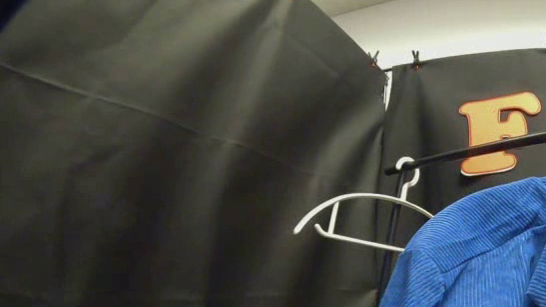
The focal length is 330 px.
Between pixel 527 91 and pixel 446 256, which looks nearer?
pixel 446 256

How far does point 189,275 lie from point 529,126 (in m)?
1.02

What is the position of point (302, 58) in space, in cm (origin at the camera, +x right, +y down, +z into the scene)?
(6.7, -32.9, 95.5)

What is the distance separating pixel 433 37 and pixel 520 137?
5.491 ft

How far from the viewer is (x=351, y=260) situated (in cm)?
101.1

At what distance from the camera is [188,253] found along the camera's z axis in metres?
0.67

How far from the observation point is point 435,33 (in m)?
1.68

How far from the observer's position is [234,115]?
79.2 cm

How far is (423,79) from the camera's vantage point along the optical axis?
3.800ft

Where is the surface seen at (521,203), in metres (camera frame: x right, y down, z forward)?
(0.240, 0.048, 0.240)

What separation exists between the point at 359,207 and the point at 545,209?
88.8 centimetres

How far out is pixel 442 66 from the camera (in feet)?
3.65

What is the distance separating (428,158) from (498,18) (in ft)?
5.34

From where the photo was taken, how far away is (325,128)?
1014 millimetres

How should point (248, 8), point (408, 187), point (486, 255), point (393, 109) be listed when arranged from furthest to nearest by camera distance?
point (393, 109) > point (248, 8) > point (408, 187) > point (486, 255)

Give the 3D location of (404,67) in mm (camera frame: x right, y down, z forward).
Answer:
(530, -446, 1280)

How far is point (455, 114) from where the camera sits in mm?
966

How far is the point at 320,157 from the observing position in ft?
3.23

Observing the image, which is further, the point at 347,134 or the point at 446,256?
the point at 347,134

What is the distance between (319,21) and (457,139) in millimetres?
655

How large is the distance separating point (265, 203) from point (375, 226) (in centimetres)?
53.3

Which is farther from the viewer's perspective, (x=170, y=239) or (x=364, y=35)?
(x=364, y=35)

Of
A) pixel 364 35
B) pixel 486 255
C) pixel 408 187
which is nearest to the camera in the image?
pixel 486 255
